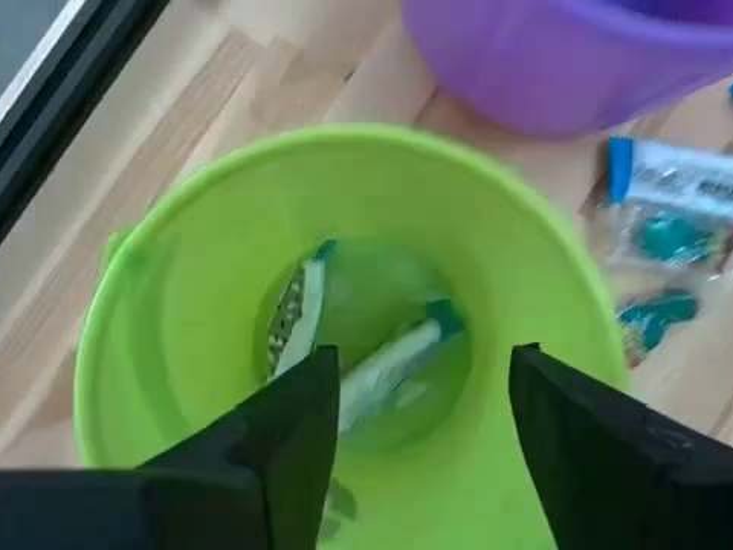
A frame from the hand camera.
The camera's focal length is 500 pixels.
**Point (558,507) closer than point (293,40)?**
Yep

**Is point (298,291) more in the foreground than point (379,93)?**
Yep

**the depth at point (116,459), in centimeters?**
15.0 cm

